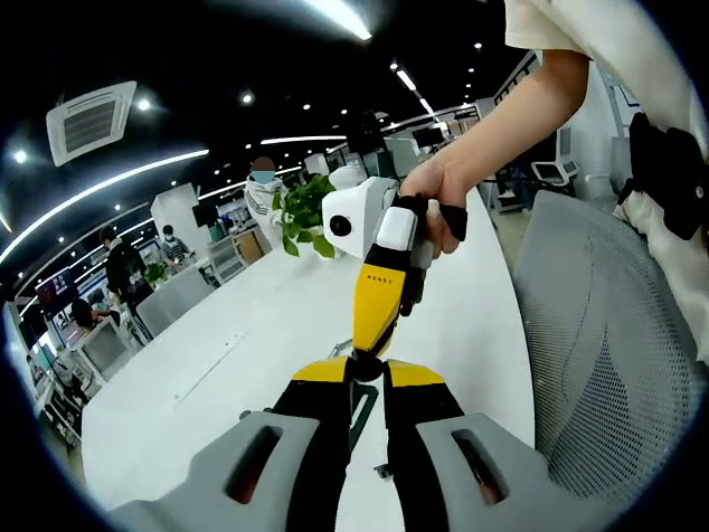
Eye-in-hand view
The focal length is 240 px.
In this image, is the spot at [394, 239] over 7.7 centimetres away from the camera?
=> Yes
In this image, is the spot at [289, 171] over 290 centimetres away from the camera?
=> Yes
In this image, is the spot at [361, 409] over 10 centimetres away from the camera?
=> Yes
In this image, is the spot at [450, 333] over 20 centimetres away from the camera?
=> Yes
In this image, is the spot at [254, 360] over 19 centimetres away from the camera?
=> Yes
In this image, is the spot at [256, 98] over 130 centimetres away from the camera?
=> Yes
